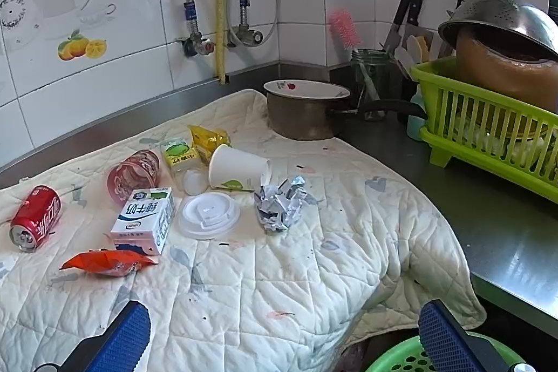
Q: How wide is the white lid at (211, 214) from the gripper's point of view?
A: The true width of the white lid at (211, 214) is 8.9 centimeters.
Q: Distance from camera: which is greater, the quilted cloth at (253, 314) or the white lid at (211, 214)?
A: Ranking the quilted cloth at (253, 314) and the white lid at (211, 214) by depth, the farther comes out as the white lid.
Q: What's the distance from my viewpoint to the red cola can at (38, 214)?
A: The red cola can at (38, 214) lies at roughly 43.2 centimeters from the camera.
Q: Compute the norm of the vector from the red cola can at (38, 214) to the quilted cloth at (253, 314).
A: The distance separating the red cola can at (38, 214) and the quilted cloth at (253, 314) is roughly 38.7 centimeters.
